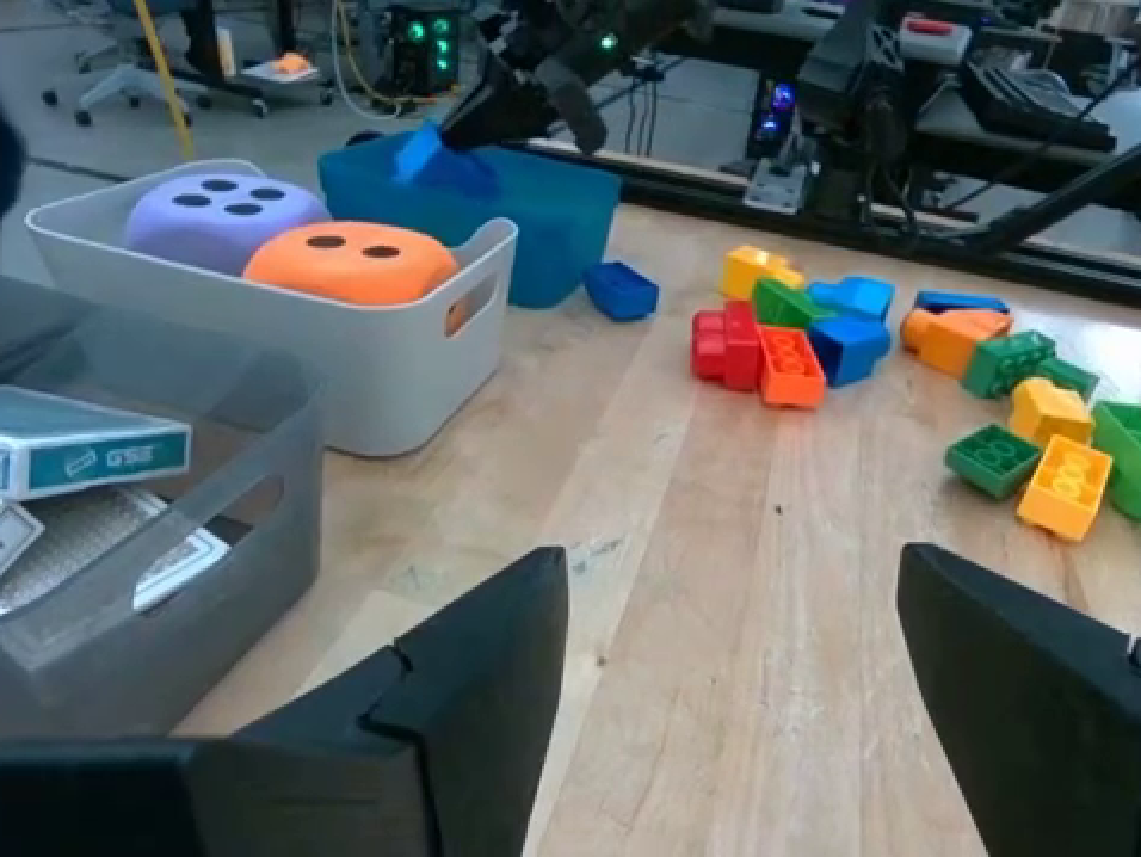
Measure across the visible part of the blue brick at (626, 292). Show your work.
True size ≈ 4.9 cm
Opposite edges: (588, 292), (657, 292)
Size in the image = 657 − 588 = 69 px
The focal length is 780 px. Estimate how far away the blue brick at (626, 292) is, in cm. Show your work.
Depth = focal length × true size ÷ size in the image = 780 × 4.9 ÷ 69 = 55.4 cm
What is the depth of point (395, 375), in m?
0.34
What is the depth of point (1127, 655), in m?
0.07
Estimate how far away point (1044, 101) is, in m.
1.03
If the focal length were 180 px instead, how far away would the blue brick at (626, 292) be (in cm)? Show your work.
Depth = focal length × true size ÷ size in the image = 180 × 4.9 ÷ 69 = 12.8 cm
